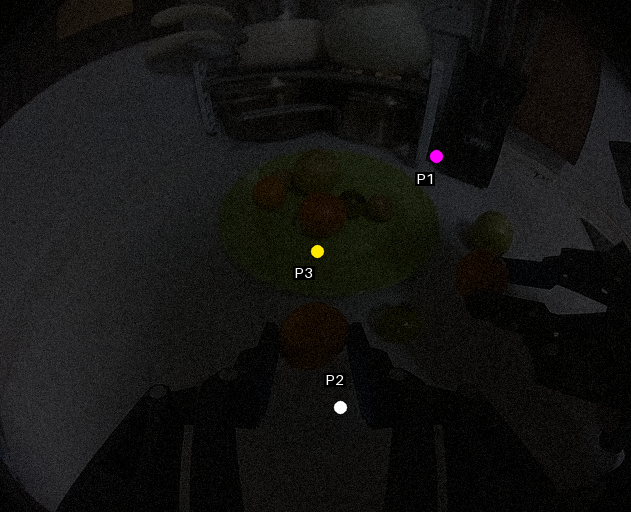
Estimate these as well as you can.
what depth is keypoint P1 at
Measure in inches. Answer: The distance between the lens and keypoint P1 is 13.6 in.
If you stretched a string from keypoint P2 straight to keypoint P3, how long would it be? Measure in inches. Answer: The distance from keypoint P2 to keypoint P3 is 4.9 in.
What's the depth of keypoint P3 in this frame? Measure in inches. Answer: Keypoint P3 sits 8.2 in from the camera.
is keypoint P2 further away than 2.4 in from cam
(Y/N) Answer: Y.
